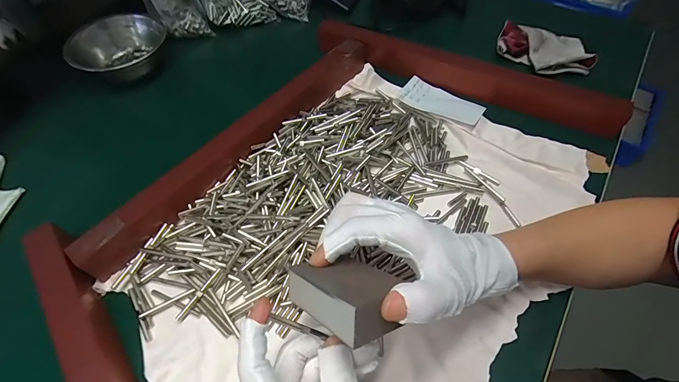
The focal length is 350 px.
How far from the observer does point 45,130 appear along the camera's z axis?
17.56 inches

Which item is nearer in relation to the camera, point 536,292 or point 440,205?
point 536,292

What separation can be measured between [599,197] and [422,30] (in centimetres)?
36.3

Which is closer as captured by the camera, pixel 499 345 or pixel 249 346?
pixel 249 346

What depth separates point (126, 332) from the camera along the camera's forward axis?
30.1cm

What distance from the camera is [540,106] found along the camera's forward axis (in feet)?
1.342

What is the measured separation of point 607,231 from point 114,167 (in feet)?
1.657

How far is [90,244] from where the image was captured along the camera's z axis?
30.0cm

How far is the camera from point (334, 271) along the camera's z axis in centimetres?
22.7

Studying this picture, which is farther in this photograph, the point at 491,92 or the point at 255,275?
the point at 491,92

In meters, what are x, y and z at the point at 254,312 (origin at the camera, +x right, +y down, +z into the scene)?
(-0.051, 0.073, 0.206)

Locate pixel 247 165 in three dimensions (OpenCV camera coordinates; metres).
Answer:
(-0.101, -0.028, 0.380)

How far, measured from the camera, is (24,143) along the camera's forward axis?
43.7 centimetres

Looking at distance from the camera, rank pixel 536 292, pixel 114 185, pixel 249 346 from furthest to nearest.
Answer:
pixel 114 185 > pixel 536 292 > pixel 249 346

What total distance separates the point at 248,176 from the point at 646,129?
4.897 feet

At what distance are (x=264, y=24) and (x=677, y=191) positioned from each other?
1.623 metres

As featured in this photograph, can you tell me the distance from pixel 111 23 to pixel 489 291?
0.562 m

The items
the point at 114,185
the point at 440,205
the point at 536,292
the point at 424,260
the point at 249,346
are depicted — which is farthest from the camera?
the point at 114,185

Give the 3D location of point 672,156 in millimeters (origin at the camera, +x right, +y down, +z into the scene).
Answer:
(1195, -123, 1237)

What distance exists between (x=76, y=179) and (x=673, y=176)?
5.875 feet

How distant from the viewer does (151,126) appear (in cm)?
43.9

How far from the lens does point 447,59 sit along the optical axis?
42.9 cm

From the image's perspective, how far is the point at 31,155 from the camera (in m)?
0.413
